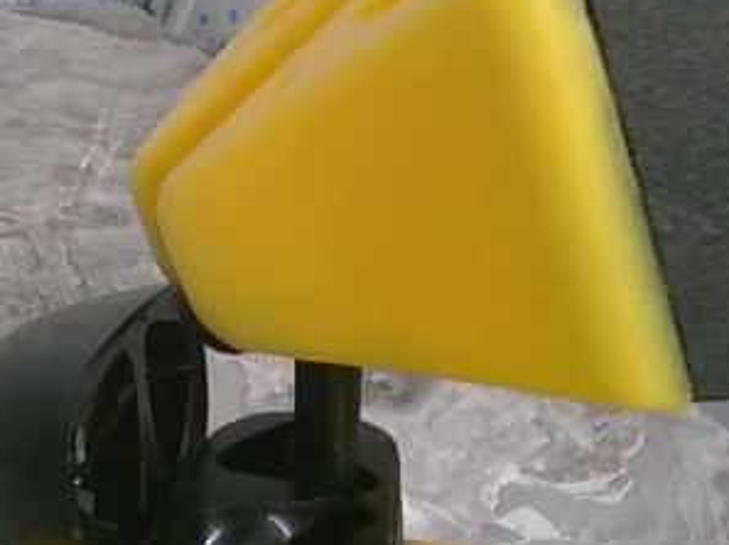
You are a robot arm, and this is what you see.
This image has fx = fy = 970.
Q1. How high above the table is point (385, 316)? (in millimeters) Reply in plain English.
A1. Measured up from the table, point (385, 316) is at 253 mm.

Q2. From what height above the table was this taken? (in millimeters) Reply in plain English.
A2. The camera is 288 mm above the table.

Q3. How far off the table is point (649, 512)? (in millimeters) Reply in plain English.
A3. Measured up from the table, point (649, 512) is at 0 mm.

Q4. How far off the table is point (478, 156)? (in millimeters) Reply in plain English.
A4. Point (478, 156) is 267 mm above the table.

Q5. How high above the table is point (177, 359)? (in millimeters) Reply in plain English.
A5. Point (177, 359) is 239 mm above the table.

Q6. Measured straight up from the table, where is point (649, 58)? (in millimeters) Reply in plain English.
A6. Relative to the table, the height of point (649, 58) is 276 mm.

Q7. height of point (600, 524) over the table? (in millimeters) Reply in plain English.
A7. Point (600, 524) is 0 mm above the table.

